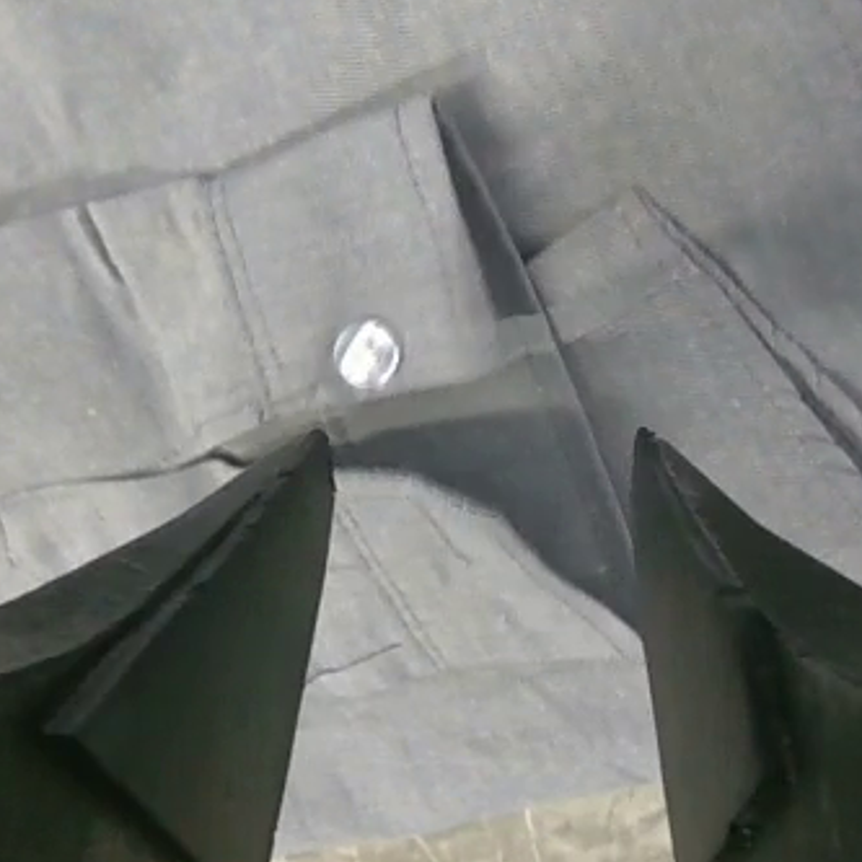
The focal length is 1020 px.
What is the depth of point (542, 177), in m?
0.179
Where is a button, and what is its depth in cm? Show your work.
Position in the image: (368, 348)
Opposite edges: (367, 319), (367, 392)
Size in pixels = 392 - 319 = 73 px
Physical size ~ 1.5 cm
Distance from the camera = focal length * physical size / size in pixels = 1020 * 1.5 / 73 = 21.0 cm
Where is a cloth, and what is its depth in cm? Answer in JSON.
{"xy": [63, 16], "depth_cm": 19.9}
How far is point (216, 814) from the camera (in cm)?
9.5
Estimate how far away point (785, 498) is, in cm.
18.3
